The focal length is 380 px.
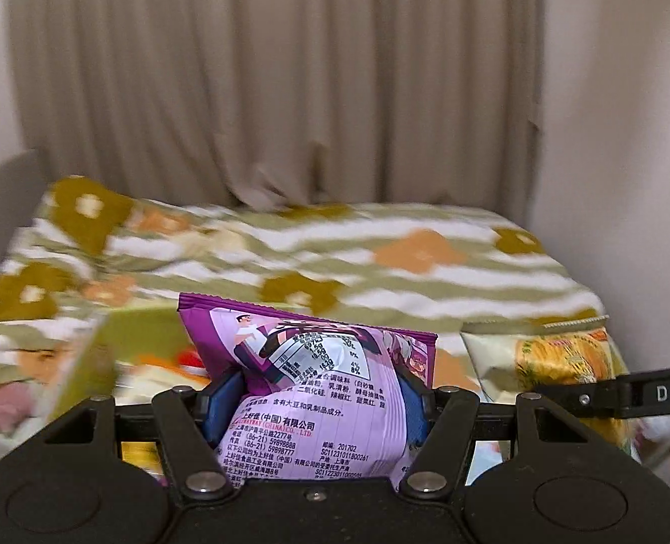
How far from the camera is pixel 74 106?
1.144m

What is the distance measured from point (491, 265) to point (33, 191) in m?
1.725

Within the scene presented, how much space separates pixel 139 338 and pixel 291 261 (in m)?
0.700

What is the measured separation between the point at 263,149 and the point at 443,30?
815 mm

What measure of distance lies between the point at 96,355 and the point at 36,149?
1457mm

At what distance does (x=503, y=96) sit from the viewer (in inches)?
49.54

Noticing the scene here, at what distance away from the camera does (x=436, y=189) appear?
147.3cm

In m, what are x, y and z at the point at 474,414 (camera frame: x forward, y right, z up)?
(0.088, 0.037, -0.037)

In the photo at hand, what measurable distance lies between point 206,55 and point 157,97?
262 mm

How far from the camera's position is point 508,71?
47.64 inches

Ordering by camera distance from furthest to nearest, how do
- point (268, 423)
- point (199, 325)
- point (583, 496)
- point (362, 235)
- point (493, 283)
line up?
point (362, 235)
point (493, 283)
point (199, 325)
point (268, 423)
point (583, 496)

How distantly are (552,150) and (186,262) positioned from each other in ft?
4.525

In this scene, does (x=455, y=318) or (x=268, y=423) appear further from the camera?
(x=455, y=318)

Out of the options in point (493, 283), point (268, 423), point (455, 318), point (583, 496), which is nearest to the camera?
point (583, 496)

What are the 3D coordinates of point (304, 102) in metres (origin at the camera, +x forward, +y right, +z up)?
(1.227, -0.104, 0.600)

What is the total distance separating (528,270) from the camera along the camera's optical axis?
40.02 inches

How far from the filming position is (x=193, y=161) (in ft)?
4.493

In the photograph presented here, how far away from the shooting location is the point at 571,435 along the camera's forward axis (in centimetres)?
7.4

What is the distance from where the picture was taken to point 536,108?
124.8 cm

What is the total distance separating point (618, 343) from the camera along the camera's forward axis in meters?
0.920

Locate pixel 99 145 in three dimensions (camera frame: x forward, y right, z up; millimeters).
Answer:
(1269, -966, 540)

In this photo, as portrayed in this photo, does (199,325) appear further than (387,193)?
No

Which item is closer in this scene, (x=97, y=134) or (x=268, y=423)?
(x=268, y=423)
